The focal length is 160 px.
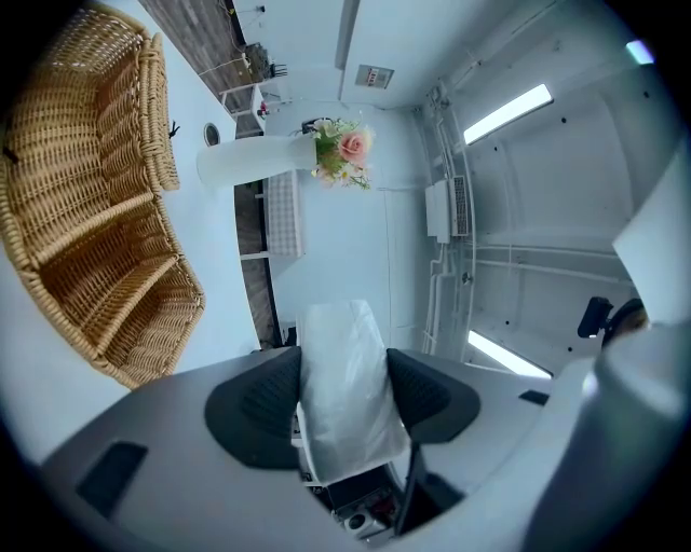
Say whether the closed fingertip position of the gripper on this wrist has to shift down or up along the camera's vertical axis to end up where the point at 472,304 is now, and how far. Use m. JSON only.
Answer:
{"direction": "down", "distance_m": 0.385}

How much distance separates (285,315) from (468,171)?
11.118ft

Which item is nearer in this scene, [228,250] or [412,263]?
[228,250]

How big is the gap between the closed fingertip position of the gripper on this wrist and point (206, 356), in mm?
303

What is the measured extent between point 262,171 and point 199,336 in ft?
1.068

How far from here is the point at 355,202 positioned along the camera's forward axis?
2487mm

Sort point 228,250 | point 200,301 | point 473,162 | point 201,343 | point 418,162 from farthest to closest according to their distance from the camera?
point 418,162, point 473,162, point 228,250, point 201,343, point 200,301

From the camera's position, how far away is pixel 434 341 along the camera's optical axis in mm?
2404

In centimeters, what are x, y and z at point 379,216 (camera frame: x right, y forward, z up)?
(55.7, 258.4, 93.0)

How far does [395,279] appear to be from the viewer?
109.93 inches

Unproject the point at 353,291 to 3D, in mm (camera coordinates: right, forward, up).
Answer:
(130, 2694, -324)

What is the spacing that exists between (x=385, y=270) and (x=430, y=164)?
2110 mm

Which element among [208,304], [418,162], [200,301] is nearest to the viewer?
[200,301]

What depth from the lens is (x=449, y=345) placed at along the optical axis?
2.882 metres

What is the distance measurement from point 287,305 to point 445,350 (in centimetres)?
322.5

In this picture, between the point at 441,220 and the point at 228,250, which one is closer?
the point at 228,250

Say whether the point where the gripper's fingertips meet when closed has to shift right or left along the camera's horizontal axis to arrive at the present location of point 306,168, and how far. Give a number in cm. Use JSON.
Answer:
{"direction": "left", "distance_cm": 8.6}

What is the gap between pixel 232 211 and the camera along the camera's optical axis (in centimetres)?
36.7

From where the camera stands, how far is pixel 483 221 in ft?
6.420

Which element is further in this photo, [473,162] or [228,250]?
[473,162]

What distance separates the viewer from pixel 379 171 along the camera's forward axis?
246.3cm

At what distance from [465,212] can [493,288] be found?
1256 mm

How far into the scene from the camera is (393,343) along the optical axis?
2.976m

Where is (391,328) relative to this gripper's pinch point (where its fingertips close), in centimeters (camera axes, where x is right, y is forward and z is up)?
(85.0, 280.9, -100.5)

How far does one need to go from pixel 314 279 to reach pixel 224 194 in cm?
225.8

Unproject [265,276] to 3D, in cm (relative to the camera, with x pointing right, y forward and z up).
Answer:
(-122.6, 233.1, -6.5)

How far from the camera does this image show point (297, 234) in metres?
1.497
